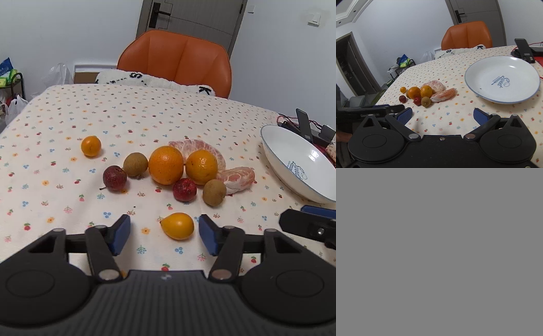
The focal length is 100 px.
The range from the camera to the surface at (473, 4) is 44.5 in.
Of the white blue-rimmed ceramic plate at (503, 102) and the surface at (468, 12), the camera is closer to the white blue-rimmed ceramic plate at (503, 102).
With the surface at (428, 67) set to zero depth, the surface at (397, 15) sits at 35.1 in.
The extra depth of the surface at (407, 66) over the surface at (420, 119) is 65.5 in.
